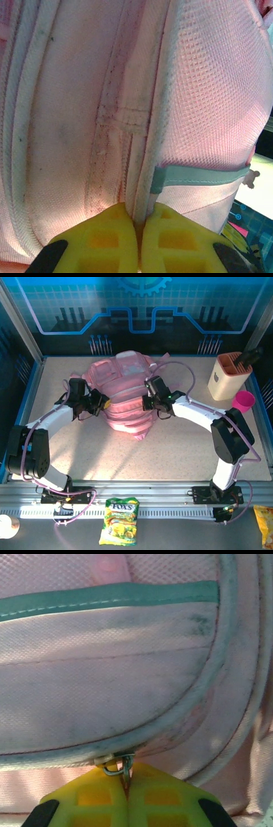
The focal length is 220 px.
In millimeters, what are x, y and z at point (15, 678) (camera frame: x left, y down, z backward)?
(45, -4, -81)

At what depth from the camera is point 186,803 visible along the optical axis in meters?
0.06

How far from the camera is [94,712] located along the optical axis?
0.257 feet

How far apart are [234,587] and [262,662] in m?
0.03

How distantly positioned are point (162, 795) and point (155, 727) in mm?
22

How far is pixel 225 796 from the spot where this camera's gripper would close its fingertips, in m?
0.05

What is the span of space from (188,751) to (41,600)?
83 millimetres

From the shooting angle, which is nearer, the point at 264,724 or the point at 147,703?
the point at 147,703

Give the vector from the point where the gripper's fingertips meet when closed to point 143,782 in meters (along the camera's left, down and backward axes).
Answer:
(-0.006, -0.005, 0.019)

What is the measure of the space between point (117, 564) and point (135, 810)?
0.258ft

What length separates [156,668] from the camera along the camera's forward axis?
0.08 m

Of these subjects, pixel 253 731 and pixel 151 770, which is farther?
pixel 253 731

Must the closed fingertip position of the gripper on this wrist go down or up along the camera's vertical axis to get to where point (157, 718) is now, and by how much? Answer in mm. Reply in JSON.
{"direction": "up", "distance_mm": 26}

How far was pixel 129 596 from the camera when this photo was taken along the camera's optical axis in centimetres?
7.8

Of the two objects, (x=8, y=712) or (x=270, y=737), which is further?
(x=270, y=737)

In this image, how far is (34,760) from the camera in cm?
7.4

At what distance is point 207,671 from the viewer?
0.270 feet

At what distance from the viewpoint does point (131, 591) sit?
0.08 meters

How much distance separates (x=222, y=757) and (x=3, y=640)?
0.10 m

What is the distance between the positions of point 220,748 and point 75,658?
7.1 centimetres

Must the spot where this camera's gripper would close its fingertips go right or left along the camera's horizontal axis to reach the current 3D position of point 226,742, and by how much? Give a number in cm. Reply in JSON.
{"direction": "right", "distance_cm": 4.2}

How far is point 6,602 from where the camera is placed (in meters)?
0.08

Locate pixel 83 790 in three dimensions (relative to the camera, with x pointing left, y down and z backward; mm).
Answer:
(17, 32, -70)

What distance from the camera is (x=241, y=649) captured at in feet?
0.30

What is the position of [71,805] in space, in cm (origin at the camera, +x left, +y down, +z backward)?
(1.9, 3.3, -6.2)
